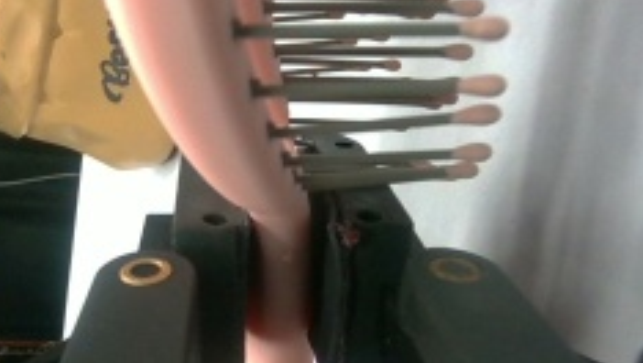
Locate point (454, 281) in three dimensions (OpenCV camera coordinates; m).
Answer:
(0.017, 0.013, 0.079)

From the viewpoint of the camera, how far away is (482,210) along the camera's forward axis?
0.113 meters

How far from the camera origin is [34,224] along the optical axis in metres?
1.546

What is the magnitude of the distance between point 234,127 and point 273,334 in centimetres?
4.1

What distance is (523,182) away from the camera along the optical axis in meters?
0.107

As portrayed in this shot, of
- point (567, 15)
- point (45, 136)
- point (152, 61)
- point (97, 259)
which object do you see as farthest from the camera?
point (97, 259)

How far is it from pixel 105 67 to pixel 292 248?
6.09 inches

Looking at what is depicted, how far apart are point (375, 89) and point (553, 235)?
4.6 centimetres

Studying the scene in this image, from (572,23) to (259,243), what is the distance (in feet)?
0.202

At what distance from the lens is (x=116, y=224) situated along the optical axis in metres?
0.319

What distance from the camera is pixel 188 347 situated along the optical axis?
63 mm

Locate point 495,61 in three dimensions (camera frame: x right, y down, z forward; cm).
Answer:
(2.9, -2.0, 10.8)

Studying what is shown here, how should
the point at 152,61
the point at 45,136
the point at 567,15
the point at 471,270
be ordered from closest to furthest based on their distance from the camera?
the point at 152,61 < the point at 471,270 < the point at 567,15 < the point at 45,136

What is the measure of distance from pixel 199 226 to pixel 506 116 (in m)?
0.059

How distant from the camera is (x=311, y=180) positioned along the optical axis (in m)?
0.090

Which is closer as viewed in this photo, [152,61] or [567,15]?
[152,61]

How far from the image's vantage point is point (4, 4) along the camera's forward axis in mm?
197

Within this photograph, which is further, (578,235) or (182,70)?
(578,235)

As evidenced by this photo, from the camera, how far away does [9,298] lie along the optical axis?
1.588 meters

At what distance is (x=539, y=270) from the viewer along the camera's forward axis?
0.102m

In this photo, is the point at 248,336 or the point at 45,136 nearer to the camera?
the point at 248,336

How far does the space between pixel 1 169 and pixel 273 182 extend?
5.341 ft

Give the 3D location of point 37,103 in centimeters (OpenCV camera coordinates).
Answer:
(-10.5, -2.9, 20.9)
